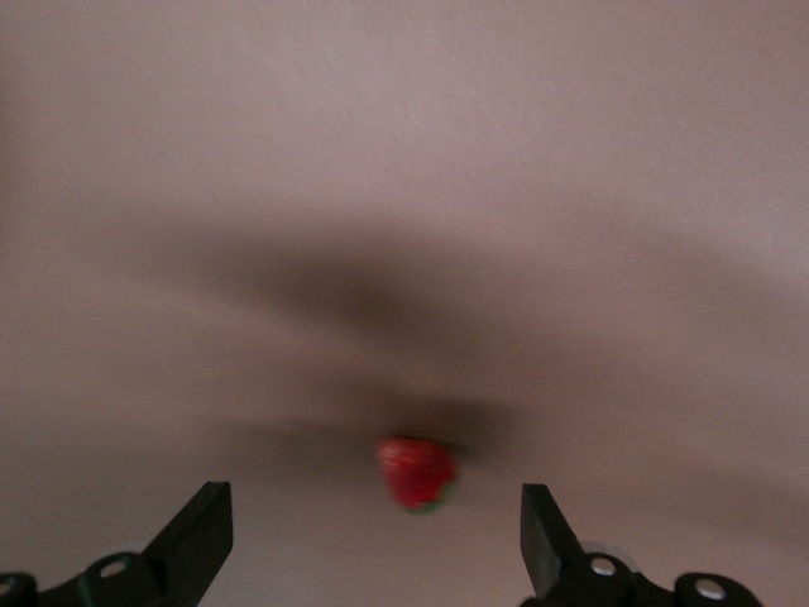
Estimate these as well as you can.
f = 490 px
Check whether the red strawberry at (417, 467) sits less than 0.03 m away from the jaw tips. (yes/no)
no

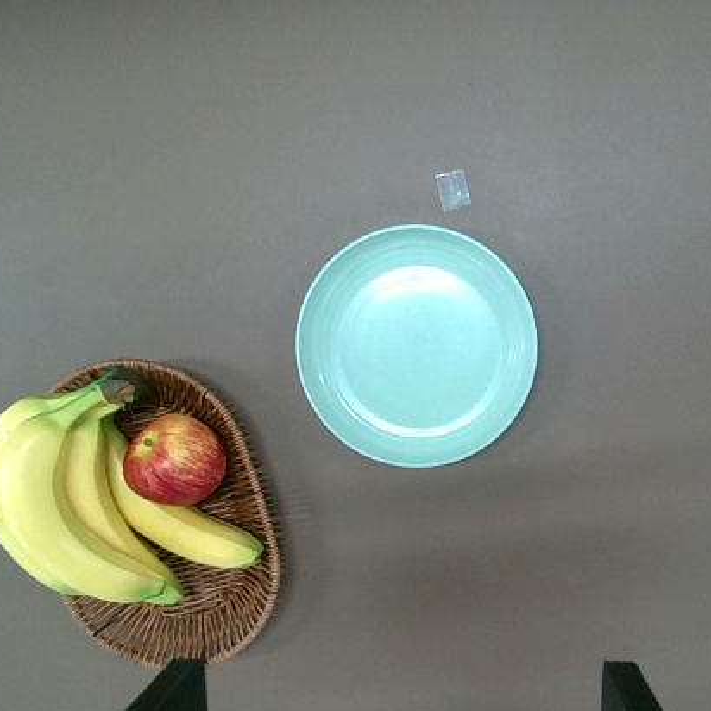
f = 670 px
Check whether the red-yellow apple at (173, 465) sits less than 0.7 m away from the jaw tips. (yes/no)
yes

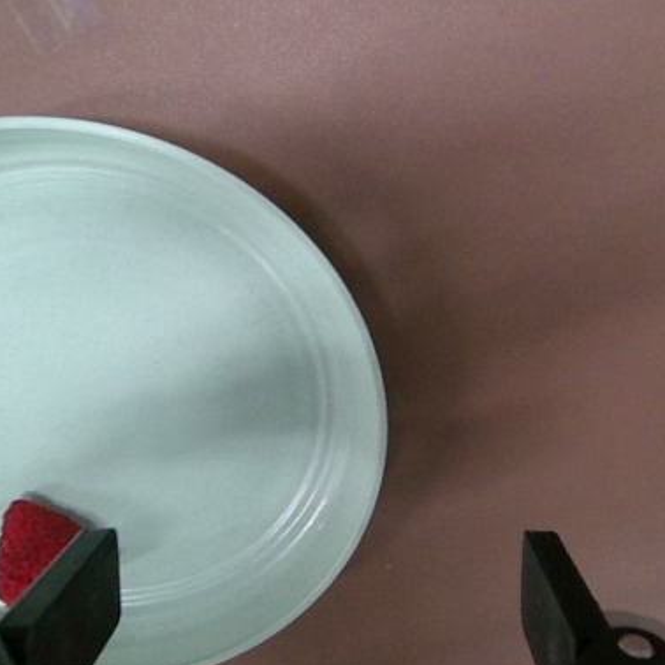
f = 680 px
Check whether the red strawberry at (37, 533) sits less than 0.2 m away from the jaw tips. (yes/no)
yes

